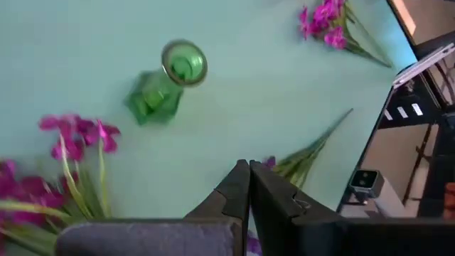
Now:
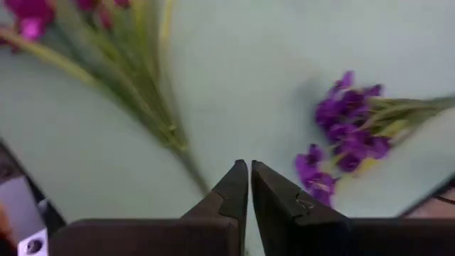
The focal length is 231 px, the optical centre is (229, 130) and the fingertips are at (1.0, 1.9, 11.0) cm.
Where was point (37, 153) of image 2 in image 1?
out of view
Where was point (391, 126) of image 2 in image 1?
[292, 179]
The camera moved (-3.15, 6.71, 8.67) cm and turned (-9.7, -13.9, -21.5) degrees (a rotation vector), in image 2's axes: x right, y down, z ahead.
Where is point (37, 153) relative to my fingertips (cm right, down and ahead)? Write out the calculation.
In image 1: out of view, so can't triangulate
Depth by eye ≈ 18.4 cm
Right of the camera ≈ -15.5 cm
Down from the camera ≈ 1.9 cm
From the fingertips = (right, down, depth) - fingertips = (-15.5, 1.9, 18.4) - (1.0, 1.9, 11.0) = (-16.5, 0.0, 7.4) cm
Would closing now pinch that exact spot? no
